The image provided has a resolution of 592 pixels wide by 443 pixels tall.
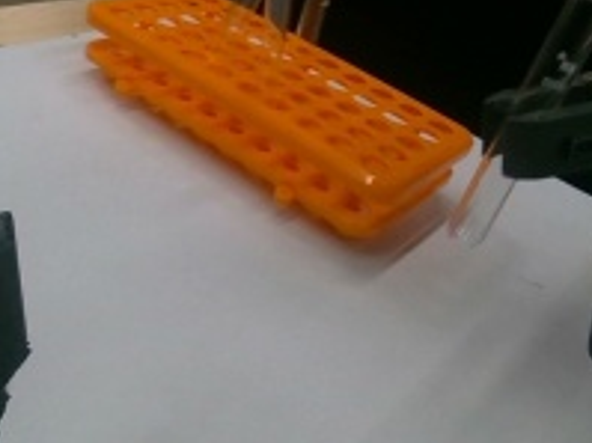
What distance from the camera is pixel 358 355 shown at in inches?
11.87

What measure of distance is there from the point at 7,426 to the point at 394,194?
0.217 meters

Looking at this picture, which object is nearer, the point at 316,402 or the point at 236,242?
the point at 316,402

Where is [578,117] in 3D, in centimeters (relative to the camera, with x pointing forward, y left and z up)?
(22.9, -9.5, 3.5)

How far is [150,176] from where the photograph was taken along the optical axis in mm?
367

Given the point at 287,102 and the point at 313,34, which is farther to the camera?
the point at 313,34

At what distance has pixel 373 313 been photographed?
32.8 centimetres

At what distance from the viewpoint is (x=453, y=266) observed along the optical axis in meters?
0.385

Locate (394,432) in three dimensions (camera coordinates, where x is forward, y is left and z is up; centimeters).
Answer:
(27.1, -4.0, -8.8)

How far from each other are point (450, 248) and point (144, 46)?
22.6 centimetres

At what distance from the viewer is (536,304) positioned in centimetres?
37.7

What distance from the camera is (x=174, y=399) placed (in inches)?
9.81

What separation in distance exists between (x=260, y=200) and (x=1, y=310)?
30.1cm

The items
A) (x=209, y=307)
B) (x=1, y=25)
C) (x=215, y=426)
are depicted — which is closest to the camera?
(x=215, y=426)

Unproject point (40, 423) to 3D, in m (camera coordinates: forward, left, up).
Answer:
(0.223, 0.092, -0.073)

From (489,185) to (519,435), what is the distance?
11.8 cm

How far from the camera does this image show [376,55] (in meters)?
1.215

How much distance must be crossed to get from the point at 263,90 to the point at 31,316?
19.4 centimetres

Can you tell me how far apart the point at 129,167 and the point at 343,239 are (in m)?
0.130

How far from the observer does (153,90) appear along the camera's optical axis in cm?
40.9

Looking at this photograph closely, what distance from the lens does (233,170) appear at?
0.395 metres

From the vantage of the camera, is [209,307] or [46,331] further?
[209,307]

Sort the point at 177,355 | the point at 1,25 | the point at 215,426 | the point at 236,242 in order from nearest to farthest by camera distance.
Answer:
the point at 215,426
the point at 177,355
the point at 236,242
the point at 1,25
